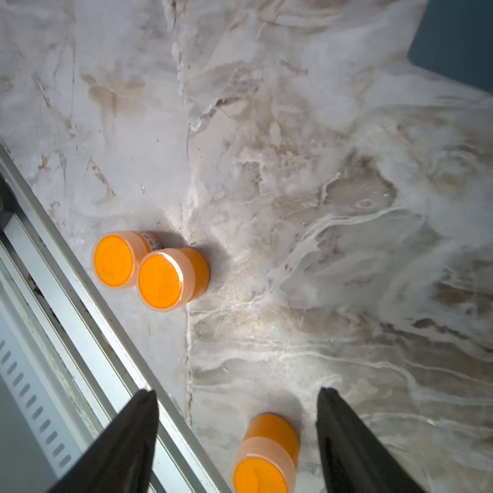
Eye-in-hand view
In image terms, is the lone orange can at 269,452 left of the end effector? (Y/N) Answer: N.
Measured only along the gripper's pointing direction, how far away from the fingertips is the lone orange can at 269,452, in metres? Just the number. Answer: 0.022
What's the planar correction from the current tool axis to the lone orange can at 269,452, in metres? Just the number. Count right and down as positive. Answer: (0.016, 0.068)
